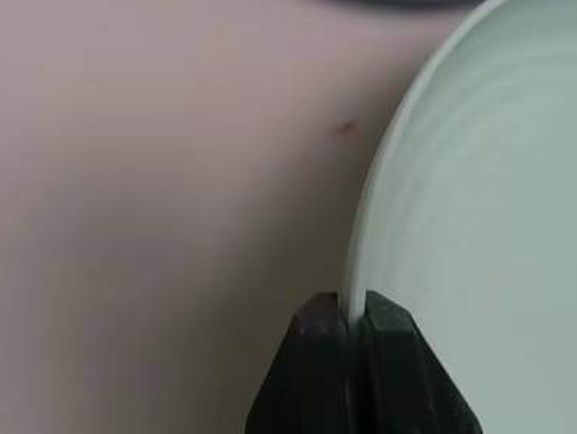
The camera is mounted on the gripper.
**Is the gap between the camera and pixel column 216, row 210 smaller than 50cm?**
Yes

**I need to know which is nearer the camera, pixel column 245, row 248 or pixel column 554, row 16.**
pixel column 554, row 16

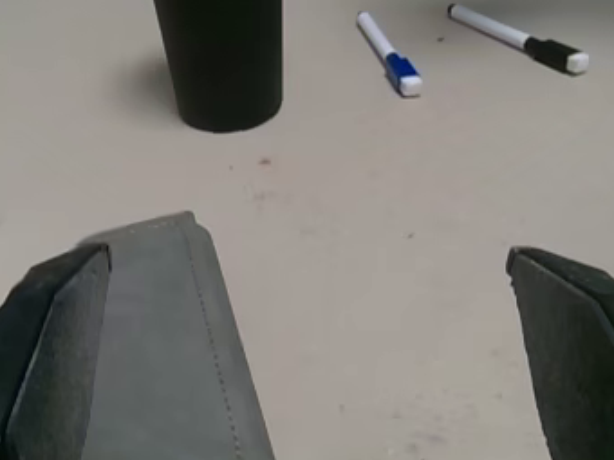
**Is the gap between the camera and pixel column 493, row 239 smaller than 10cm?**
No

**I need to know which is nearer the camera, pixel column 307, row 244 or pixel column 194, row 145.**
pixel column 307, row 244

